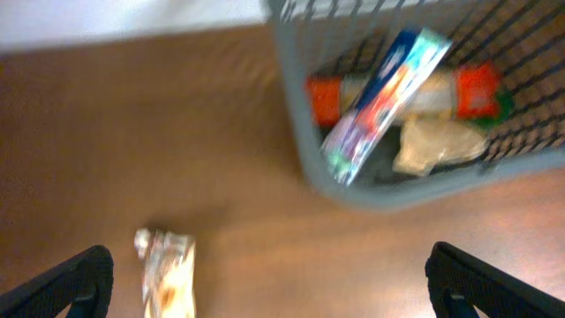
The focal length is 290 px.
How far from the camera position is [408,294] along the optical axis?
494 millimetres

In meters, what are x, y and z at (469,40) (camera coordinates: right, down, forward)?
(0.336, -0.216, 0.513)

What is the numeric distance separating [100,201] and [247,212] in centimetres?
26.3

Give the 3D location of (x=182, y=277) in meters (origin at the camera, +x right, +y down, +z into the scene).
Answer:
(-0.154, 0.180, 0.435)

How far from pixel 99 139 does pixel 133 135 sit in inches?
2.51

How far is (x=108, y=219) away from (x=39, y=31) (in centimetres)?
38.8

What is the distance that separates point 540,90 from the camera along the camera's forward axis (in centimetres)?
43.0

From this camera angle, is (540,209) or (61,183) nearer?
(61,183)

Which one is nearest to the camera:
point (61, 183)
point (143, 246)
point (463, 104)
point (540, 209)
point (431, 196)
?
point (431, 196)

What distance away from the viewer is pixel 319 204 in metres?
0.527

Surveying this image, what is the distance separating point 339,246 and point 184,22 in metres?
0.536

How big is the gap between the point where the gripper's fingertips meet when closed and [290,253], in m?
0.427

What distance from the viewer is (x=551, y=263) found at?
20.54 inches

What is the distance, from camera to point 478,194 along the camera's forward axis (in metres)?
0.549

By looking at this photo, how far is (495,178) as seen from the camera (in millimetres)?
264

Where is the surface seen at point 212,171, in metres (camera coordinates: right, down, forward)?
(-0.132, 0.022, 0.532)

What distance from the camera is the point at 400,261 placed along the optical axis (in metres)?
0.508

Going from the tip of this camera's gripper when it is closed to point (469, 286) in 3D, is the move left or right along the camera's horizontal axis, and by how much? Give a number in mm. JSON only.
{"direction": "right", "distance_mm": 51}

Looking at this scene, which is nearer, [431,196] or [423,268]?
[431,196]

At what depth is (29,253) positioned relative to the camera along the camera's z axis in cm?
47.8

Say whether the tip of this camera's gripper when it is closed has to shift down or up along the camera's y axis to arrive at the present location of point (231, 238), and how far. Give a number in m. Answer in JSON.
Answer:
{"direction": "down", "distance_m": 0.104}

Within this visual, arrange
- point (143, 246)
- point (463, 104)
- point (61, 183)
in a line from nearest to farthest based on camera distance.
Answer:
1. point (463, 104)
2. point (143, 246)
3. point (61, 183)

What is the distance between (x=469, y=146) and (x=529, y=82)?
125 mm

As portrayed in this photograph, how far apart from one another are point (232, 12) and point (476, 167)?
20.73 inches

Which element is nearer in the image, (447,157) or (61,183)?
(447,157)

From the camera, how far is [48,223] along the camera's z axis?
493mm

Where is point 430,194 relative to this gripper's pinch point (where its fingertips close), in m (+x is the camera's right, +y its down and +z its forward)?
(0.132, -0.003, 0.159)
